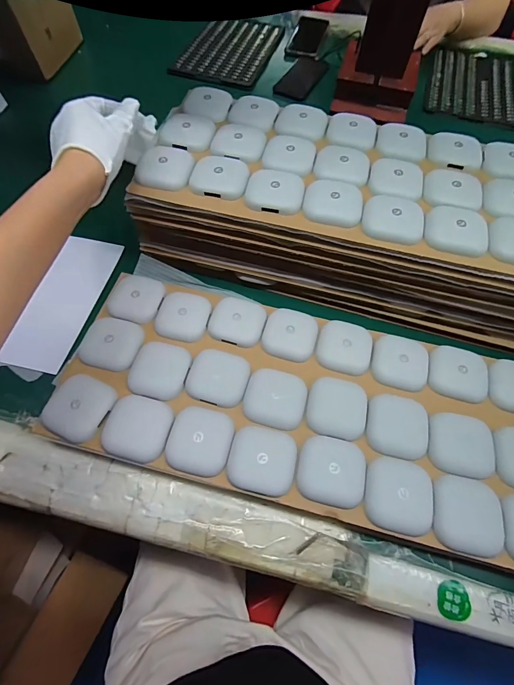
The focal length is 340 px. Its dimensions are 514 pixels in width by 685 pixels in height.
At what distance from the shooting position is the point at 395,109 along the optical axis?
67.6 cm

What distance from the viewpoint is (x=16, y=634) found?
0.593 metres

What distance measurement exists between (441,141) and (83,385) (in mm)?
531

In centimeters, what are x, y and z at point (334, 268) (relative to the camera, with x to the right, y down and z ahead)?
(9.4, -9.1, 41.1)

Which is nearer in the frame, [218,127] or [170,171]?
[170,171]

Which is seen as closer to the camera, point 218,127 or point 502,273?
point 502,273

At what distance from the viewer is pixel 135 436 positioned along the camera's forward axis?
13.71 inches

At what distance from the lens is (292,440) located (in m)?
0.355

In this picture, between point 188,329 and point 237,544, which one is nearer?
point 237,544

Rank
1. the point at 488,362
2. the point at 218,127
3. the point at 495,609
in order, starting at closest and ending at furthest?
1. the point at 495,609
2. the point at 488,362
3. the point at 218,127

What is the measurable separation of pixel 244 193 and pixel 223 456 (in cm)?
29.3

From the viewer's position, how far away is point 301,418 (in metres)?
0.367

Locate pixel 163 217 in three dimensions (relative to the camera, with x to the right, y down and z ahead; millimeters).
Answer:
(-115, -153, 412)

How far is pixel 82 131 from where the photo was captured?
314 millimetres

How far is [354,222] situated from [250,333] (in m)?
0.174

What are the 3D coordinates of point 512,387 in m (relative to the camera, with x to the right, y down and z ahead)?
(0.290, 0.052, 0.383)

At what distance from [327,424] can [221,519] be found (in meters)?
0.150

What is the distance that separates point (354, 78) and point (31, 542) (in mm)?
1109

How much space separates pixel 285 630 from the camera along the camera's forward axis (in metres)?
0.475

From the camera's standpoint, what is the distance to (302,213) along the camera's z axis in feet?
1.257

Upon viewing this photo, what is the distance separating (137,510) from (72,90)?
91.6 centimetres

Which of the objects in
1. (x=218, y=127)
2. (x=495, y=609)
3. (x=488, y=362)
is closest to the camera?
(x=495, y=609)

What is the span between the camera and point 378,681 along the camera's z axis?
42.4cm
